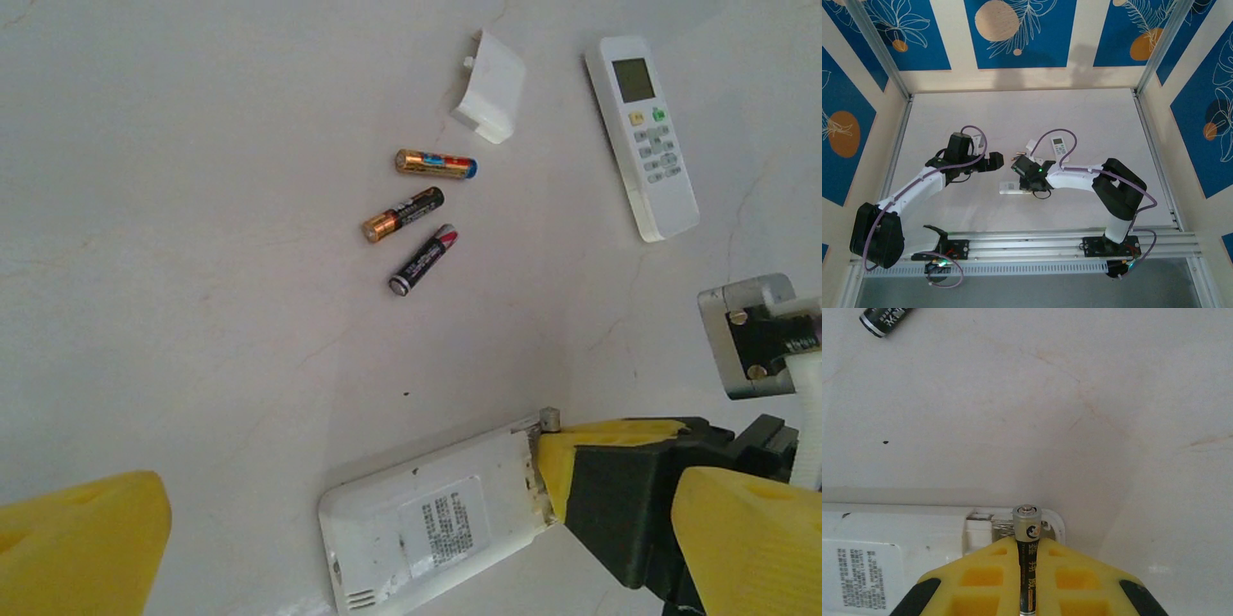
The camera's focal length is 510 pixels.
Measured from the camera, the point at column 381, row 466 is 8.5 inches away.
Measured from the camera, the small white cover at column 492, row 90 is 10.2 inches away.
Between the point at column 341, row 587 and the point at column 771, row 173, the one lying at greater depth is the point at column 771, row 173.
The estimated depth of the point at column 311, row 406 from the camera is 8.0 inches.
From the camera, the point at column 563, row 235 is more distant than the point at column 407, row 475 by 3.4 inches.
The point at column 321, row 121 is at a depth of 8.6 inches.
